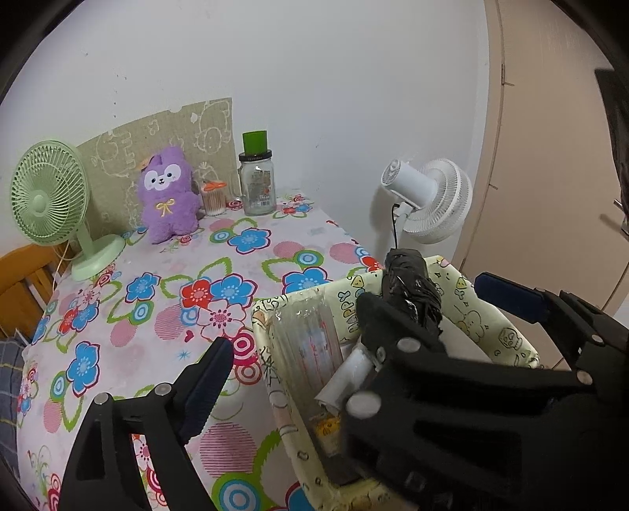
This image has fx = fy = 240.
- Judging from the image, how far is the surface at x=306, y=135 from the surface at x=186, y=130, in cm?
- roughly 32.2 cm
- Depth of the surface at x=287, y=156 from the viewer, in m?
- roughly 0.605 m
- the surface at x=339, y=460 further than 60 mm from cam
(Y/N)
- Y
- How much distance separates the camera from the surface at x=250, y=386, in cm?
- roughly 22.4 cm
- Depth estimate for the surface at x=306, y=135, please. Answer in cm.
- roughly 58.9 cm
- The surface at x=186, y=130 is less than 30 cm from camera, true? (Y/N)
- N
